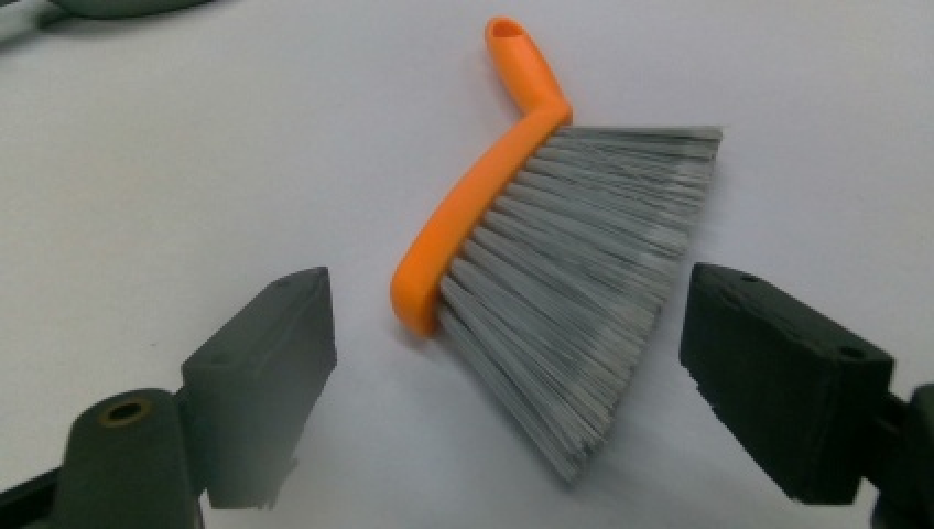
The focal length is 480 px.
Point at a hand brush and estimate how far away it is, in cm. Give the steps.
Pixel: (540, 265)
Endpoints: (436, 212), (663, 297)
Span in the image = √((663 - 436)² + (297 - 212)²) = 242 px
Physical span ≈ 7.6 cm
Depth = focal length × physical span / span in the image = 480 × 7.6 / 242 = 15.1 cm
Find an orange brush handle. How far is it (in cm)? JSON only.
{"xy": [527, 76], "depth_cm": 22.5}
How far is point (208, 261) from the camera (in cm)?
18.2
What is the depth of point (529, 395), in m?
0.126
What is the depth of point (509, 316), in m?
0.138
